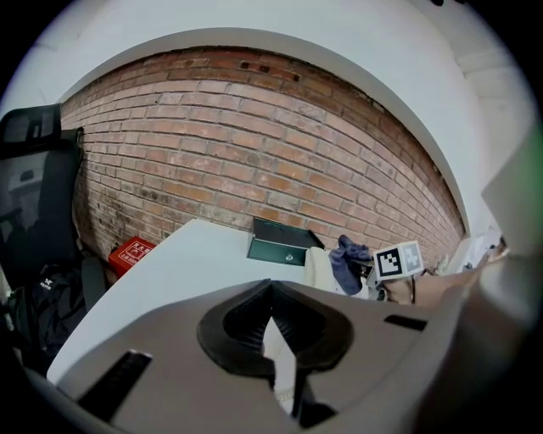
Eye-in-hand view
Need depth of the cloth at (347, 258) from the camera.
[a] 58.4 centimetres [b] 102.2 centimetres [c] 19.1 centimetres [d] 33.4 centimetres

d

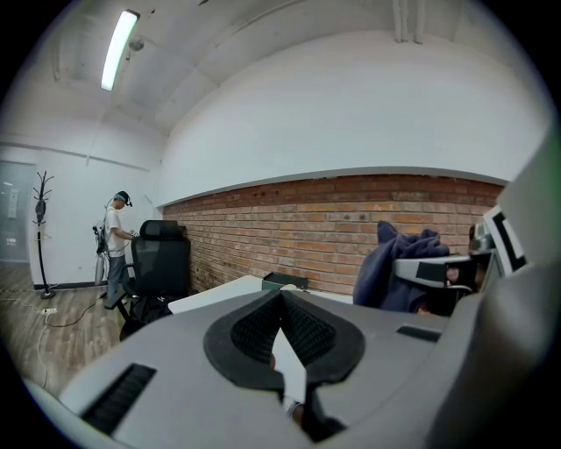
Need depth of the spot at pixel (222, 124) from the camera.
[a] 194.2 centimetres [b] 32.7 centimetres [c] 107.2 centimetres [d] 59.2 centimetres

c

